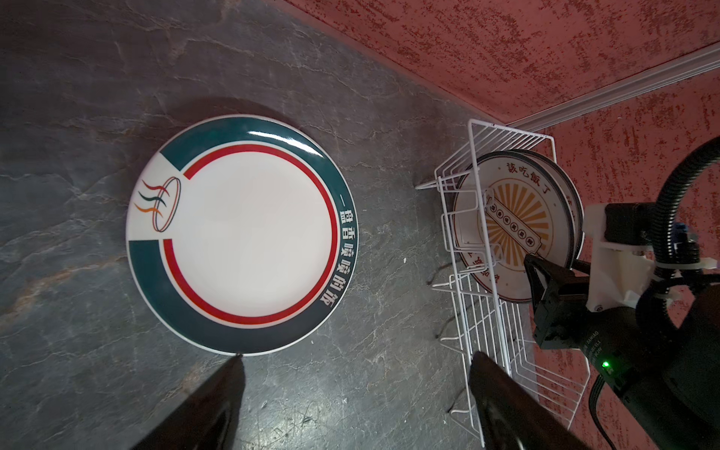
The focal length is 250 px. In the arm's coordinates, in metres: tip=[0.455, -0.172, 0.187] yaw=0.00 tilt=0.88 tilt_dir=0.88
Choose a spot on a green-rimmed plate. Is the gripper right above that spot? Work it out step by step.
Green-rimmed plate: pixel (239, 233)
Where the gripper would land: (239, 312)
Error right in the picture: about -0.004 m
Error up in the picture: about 0.066 m
Picture right, in the arm's axes = (cos(yaw), sin(yaw)) = (cos(0.00), sin(0.00)) = (1.000, 0.000)
Picture up, in the arm's axes = (-sin(yaw), cos(yaw)) = (0.000, 1.000)
Move = error right * picture right + error up * picture up = -0.004 * (1.000, 0.000) + 0.066 * (0.000, 1.000) = (-0.004, 0.066) m
Target = tip + move = (0.455, -0.172) + (-0.004, 0.066) = (0.451, -0.106) m
Distance to move = sqrt((-0.004)^2 + 0.066^2) = 0.066 m
Lined up (within 0.02 m)? 0.066 >= 0.02, so no
